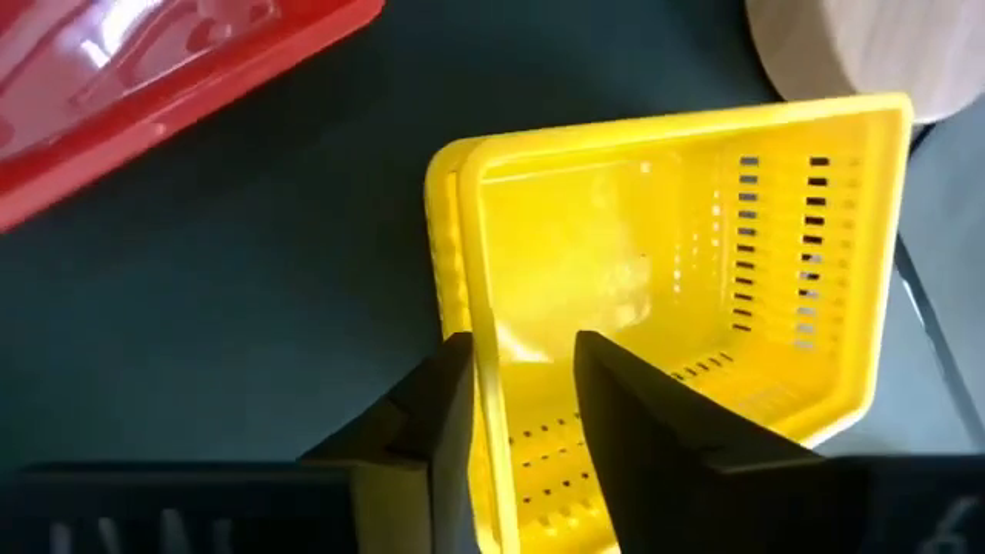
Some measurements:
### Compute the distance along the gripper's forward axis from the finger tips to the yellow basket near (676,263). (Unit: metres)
0.090 metres

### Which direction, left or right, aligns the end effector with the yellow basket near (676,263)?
right

